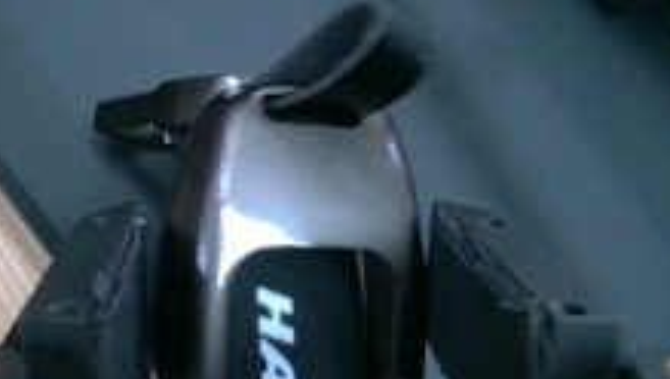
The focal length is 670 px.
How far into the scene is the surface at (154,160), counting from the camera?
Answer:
Roughly 14.1cm.
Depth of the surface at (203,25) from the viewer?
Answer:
It's roughly 14.9cm from the lens.
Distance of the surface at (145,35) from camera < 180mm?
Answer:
Yes.
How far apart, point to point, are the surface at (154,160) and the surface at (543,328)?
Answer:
Just about 9.3cm.
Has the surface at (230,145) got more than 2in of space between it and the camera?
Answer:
Yes.
